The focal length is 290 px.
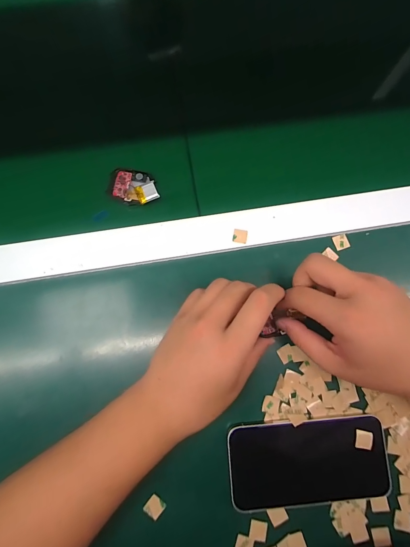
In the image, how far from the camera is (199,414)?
0.731 feet

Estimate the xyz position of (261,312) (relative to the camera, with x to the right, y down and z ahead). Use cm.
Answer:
(4.2, 2.9, 21.8)

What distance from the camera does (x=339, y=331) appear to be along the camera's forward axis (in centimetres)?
21.7

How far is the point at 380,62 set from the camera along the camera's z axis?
767 millimetres

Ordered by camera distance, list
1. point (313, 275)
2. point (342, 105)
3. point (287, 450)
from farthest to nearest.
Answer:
point (342, 105) > point (287, 450) > point (313, 275)

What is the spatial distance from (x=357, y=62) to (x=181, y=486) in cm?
100.9

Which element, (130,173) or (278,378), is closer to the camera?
(278,378)

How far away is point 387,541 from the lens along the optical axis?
0.265 meters

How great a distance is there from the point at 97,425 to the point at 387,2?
3.254 feet

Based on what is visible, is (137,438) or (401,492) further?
(401,492)

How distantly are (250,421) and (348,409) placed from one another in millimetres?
96

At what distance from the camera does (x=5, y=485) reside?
0.233m

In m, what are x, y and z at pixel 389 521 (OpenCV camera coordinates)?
(0.171, 0.229, 0.271)

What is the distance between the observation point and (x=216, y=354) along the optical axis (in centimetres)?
21.3

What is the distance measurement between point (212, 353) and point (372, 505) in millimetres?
225

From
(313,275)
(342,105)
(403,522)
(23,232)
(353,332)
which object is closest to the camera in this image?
(353,332)

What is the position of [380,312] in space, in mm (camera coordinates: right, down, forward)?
(126, 28, 210)

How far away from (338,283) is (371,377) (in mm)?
73

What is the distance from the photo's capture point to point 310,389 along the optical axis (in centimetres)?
28.7

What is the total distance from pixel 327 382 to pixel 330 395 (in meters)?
0.012

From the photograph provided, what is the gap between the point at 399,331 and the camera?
0.686 ft

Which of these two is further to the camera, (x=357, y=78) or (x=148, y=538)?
(x=357, y=78)

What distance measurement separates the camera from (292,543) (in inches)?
10.41
